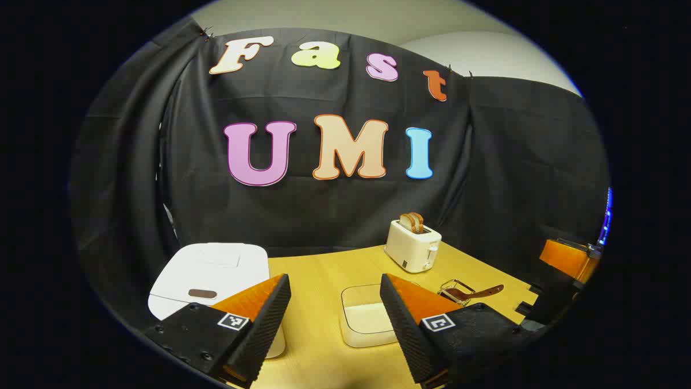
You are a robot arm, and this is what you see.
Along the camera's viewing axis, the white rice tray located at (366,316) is 34 cm out.
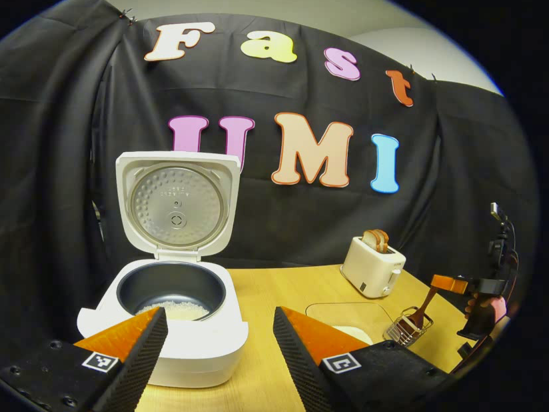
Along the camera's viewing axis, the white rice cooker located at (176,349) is 15 cm out.
